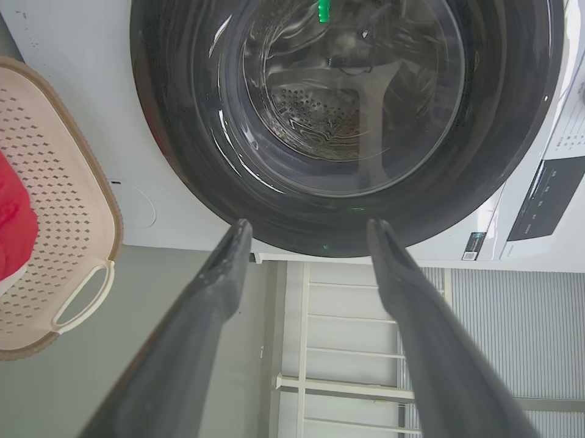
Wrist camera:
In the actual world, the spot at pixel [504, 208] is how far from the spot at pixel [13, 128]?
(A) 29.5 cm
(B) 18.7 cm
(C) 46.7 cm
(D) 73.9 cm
D
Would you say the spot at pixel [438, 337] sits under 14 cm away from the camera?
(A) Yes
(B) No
A
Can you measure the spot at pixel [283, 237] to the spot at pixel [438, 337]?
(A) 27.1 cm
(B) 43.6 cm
B
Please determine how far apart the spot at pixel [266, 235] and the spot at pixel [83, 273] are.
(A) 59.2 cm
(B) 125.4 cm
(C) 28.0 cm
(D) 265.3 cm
C
